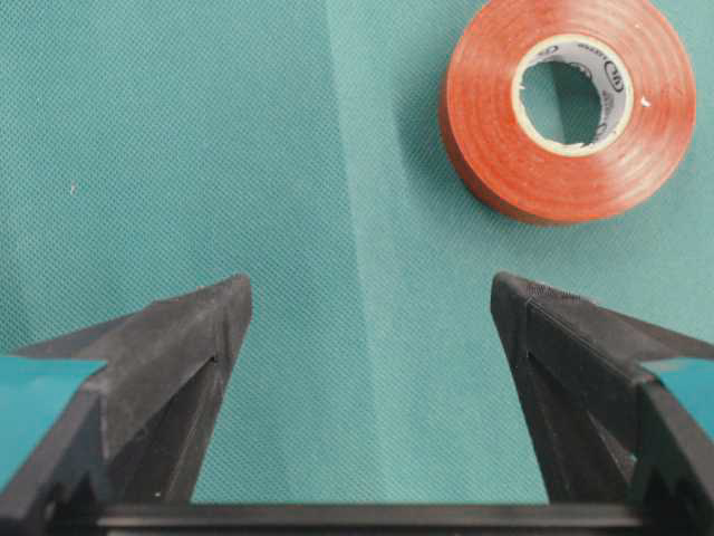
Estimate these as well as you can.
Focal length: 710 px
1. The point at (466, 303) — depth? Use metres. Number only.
0.223
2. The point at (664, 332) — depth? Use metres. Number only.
0.116
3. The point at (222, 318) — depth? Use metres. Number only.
0.150
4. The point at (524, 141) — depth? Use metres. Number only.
0.206
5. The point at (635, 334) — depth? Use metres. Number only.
0.114
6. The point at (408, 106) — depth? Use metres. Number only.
0.226
